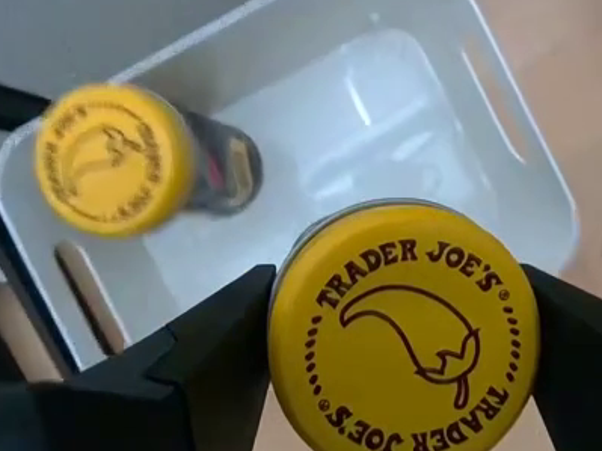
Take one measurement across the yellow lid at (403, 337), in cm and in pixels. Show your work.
Real size ≈ 4.6 cm
Opposite edges: (269, 337), (539, 337)
Size in pixels = 539 - 269 = 270 px
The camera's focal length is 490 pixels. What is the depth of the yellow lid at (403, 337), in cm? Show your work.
Distance from the camera = focal length · real size / size in pixels = 490 · 4.6 / 270 = 8.3 cm
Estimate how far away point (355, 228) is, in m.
0.081
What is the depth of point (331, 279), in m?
0.080
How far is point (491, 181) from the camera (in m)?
0.249
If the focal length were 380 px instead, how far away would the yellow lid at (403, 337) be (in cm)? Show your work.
Distance from the camera = focal length · real size / size in pixels = 380 · 4.6 / 270 = 6.5 cm
